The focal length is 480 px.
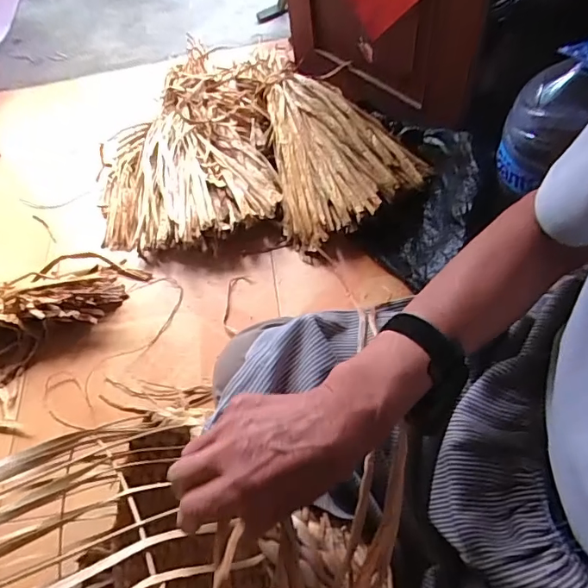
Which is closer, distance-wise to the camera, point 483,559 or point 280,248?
point 483,559

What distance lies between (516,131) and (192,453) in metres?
0.902

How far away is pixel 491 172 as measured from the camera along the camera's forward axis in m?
1.057

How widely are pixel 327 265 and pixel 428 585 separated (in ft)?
2.486

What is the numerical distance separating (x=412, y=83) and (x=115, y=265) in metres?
0.900

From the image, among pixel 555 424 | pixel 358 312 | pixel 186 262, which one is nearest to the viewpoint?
pixel 555 424

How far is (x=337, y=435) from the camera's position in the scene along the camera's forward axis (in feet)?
1.134

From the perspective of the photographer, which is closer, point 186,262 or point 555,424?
point 555,424

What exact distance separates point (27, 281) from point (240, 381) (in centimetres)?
94.6

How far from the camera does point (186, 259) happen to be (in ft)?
3.993

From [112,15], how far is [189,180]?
116.5 cm

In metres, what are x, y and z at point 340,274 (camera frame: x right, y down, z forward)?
(0.111, -0.046, 1.138)

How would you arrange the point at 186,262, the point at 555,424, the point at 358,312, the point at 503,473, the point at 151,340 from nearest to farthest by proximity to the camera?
the point at 555,424 < the point at 503,473 < the point at 358,312 < the point at 151,340 < the point at 186,262

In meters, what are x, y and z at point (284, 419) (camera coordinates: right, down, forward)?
(-0.007, 0.092, 0.354)

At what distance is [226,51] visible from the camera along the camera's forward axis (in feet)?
5.162

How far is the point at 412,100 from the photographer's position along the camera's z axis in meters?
1.270

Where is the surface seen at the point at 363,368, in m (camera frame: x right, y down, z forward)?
(0.055, 0.059, 0.379)

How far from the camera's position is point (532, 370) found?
0.446 m

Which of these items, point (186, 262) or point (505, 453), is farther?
point (186, 262)

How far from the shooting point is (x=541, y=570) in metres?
0.371

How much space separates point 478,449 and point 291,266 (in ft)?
2.573

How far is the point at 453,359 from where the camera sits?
1.292 ft

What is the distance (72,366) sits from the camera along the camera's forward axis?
42.57 inches
